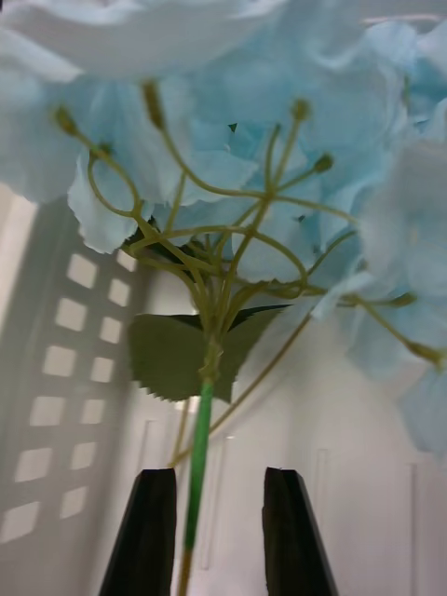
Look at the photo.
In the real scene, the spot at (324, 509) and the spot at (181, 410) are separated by 10.0 centimetres, point to point.
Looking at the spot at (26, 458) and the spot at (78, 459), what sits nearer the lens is the spot at (26, 458).
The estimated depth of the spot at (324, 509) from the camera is 20.4 centimetres.
